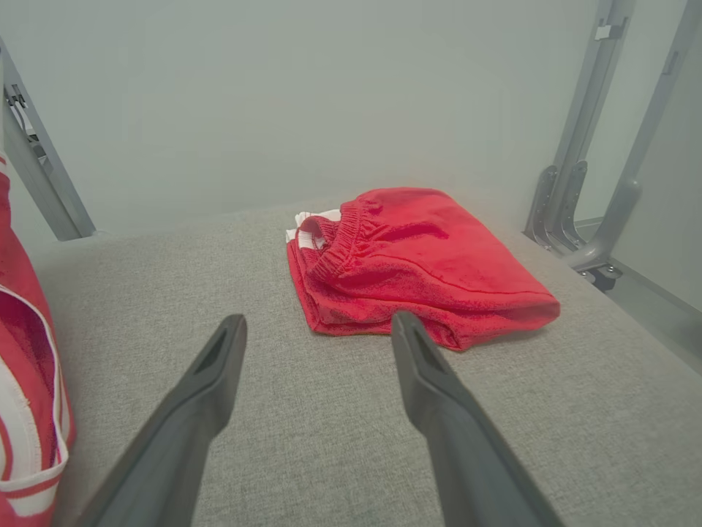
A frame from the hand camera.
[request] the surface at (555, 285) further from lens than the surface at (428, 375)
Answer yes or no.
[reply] Yes
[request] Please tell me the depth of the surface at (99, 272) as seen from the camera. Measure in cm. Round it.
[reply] Estimated at 31 centimetres.
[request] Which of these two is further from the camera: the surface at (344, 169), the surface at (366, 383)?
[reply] The surface at (344, 169) is further.
